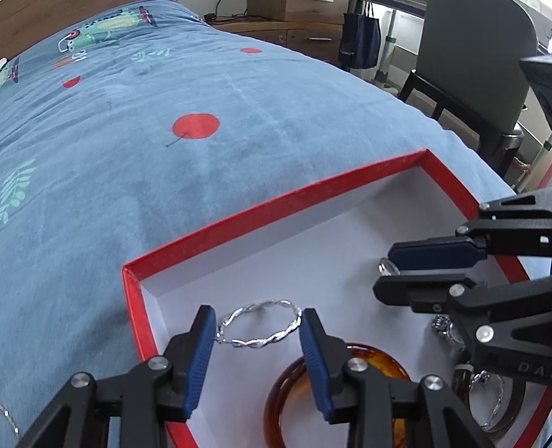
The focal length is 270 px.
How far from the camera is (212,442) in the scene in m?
0.084

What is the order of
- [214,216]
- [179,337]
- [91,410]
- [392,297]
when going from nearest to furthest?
[91,410] → [179,337] → [392,297] → [214,216]

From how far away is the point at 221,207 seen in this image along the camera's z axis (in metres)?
0.162

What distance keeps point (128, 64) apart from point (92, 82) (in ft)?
0.270

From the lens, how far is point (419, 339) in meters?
0.119

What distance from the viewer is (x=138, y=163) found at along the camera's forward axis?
0.617ft

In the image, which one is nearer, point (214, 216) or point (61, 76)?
point (214, 216)

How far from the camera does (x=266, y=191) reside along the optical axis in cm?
17.3

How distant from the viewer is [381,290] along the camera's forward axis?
0.422 ft

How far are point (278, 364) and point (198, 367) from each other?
1.85 inches

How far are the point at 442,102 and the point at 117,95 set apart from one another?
2.916 ft

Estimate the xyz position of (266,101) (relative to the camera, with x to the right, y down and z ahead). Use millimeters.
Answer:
(-9, -130, 261)

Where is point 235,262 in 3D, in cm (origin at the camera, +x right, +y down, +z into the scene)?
(-2.2, 2.1, 14.1)

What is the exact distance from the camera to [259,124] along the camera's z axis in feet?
0.742

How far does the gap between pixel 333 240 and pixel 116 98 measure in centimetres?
32.3

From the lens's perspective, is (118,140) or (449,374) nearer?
(449,374)

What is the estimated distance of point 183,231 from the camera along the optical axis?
0.148m

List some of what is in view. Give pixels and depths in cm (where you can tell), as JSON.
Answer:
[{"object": "red-rimmed box", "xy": [261, 218], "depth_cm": 14.4}, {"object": "twisted silver bangle", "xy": [261, 330]}, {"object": "amber bangle", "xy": [291, 442]}, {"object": "blue patterned bed", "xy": [87, 149], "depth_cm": 20.3}, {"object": "wooden headboard", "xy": [44, 11]}]
